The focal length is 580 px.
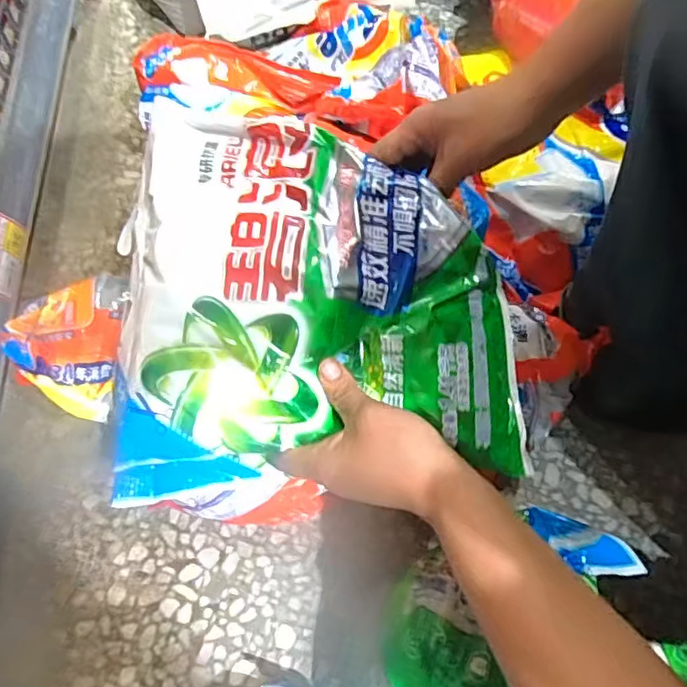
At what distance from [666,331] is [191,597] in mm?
412

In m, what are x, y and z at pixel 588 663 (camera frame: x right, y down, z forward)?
(0.101, 0.132, 0.238)

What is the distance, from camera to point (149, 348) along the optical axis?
35.7 cm

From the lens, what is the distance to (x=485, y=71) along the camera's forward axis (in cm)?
58.7

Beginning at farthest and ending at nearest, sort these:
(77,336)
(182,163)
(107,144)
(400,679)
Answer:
(107,144)
(77,336)
(182,163)
(400,679)

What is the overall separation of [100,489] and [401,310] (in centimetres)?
29.4

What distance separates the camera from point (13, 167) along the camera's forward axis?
0.508 m

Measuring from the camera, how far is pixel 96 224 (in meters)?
0.576

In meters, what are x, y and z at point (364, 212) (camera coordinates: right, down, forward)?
(0.014, -0.085, 0.372)

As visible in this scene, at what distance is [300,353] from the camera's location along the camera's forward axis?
353 millimetres

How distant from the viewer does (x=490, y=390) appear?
14.37 inches

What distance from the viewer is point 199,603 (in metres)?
0.443

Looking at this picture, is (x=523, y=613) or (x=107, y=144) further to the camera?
(x=107, y=144)

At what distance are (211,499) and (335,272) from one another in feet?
0.553

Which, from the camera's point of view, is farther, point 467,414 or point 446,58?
point 446,58

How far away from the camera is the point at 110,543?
0.458 m

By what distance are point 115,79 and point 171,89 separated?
176 millimetres

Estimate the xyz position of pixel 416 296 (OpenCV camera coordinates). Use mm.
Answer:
(47, -30, 369)

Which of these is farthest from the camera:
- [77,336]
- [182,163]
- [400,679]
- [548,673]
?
[77,336]

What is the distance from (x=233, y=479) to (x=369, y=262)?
168mm

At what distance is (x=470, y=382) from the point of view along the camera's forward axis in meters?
0.363

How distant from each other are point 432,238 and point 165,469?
0.739ft

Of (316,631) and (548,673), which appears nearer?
(548,673)
